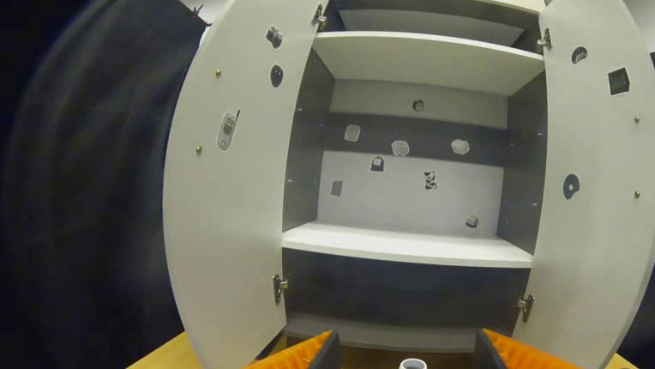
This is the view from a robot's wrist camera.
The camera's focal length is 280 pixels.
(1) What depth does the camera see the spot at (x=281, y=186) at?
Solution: 458 mm
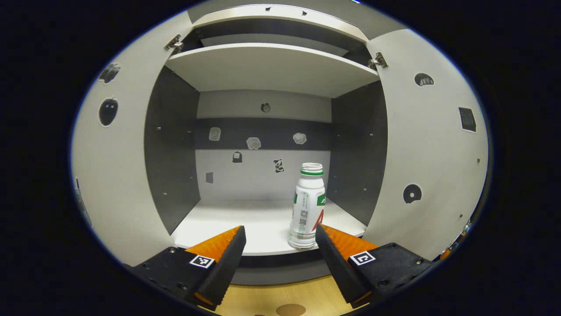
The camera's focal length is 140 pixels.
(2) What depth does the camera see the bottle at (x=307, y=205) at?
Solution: 201 mm
